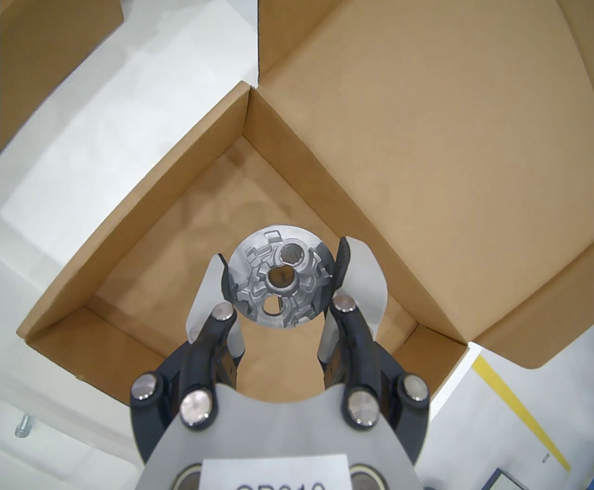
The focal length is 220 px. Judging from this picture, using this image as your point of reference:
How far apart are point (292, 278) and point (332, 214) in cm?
10.8

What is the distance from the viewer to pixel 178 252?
0.20 m

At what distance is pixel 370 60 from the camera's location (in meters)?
0.13

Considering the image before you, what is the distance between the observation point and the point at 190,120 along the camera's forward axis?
0.19m

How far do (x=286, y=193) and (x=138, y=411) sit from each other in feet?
0.61

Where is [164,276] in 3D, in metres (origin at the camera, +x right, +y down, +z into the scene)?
(-0.112, 0.031, 0.193)

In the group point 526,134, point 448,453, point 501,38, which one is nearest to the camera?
point 501,38

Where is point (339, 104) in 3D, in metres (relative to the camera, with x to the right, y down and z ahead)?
(0.030, -0.089, 0.141)

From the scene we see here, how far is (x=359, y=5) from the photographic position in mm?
115

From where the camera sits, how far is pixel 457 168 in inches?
6.26

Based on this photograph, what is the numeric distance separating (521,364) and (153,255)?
1.145 ft

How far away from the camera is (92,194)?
180 mm

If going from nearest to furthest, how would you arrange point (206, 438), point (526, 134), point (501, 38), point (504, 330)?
point (206, 438) → point (501, 38) → point (526, 134) → point (504, 330)

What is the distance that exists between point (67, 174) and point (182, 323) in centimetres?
15.9

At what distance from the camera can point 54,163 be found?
6.67 inches

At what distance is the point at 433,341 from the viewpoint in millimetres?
257

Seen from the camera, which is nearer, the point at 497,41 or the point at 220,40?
the point at 497,41

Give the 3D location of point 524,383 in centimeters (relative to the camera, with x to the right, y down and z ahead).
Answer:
(152.4, 92.6, 132.0)

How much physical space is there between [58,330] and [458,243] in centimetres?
30.5

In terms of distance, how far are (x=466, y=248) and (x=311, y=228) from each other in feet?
0.46

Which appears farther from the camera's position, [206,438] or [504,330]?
[504,330]

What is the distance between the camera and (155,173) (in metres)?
0.13

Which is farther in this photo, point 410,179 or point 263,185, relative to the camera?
point 263,185
